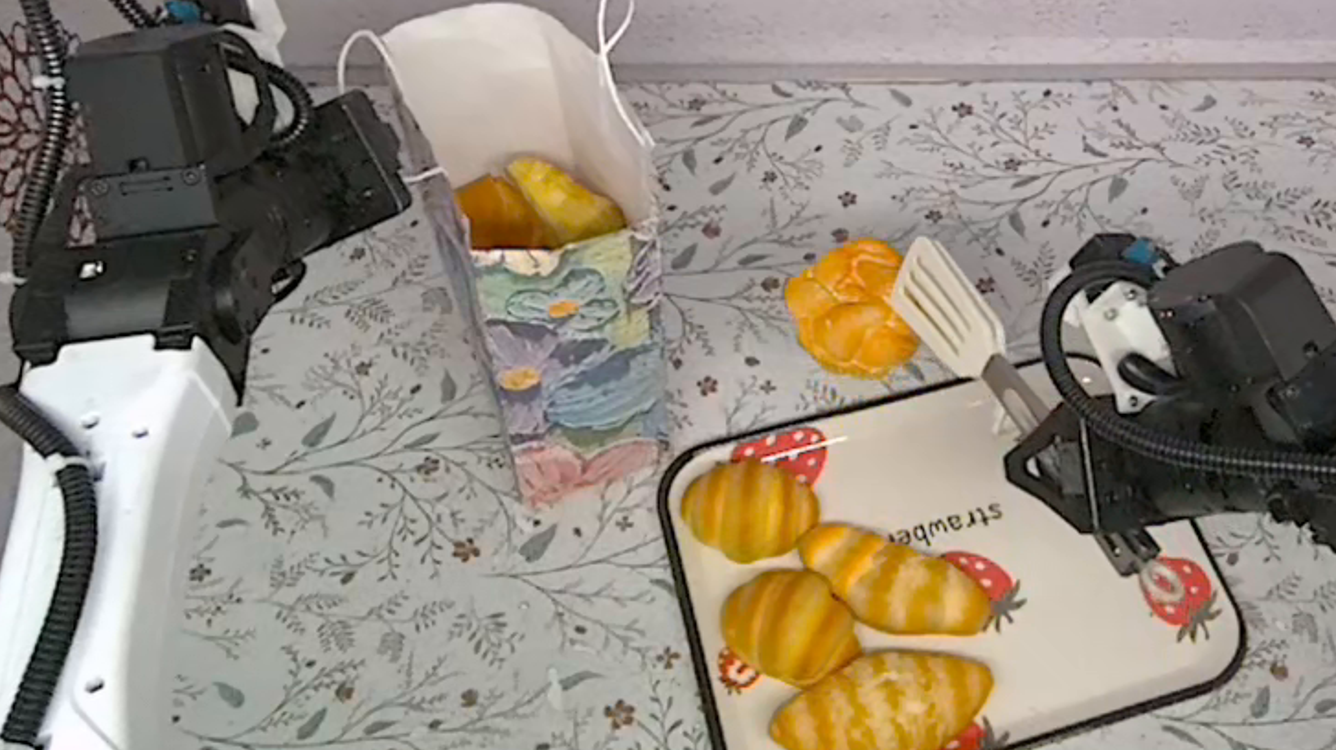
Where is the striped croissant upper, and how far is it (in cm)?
(561, 203), 95.2 cm
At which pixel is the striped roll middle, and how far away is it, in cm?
(919, 590), 89.4 cm
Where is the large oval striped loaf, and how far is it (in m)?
(883, 710), 0.832 m
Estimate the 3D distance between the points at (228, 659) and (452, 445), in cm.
19.8
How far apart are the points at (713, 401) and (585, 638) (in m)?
0.20
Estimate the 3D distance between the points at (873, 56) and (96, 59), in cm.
79.3
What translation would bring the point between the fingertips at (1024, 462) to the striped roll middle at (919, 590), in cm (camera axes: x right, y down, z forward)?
-5.1, 10.8, 12.9
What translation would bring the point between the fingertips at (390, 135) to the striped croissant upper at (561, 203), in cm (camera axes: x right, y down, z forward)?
6.7, 3.9, 15.9
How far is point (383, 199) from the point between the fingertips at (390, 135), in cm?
10.9
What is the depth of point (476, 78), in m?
0.96
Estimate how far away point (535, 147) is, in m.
1.02
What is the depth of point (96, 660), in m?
0.44
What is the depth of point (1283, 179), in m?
1.17
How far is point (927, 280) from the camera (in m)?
0.82
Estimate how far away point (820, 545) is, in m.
0.93
